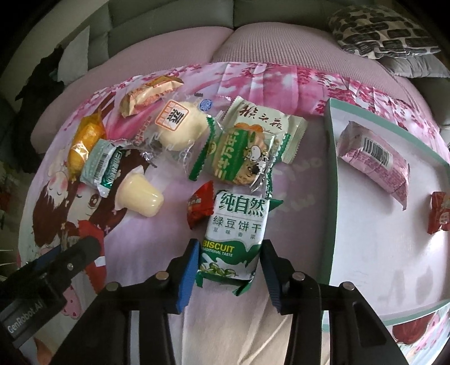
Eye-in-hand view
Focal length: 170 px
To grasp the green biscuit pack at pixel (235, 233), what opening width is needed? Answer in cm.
My estimate is 3.9 centimeters.
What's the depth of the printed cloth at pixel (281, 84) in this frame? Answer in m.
About 0.206 meters from the camera.
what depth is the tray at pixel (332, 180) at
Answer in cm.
Its depth is about 13.1 centimeters.
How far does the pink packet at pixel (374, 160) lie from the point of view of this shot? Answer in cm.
11.3 centimeters.
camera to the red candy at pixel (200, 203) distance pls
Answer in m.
0.126 meters, roughly.
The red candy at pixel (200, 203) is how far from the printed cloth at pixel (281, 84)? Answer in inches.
approx 8.4 inches
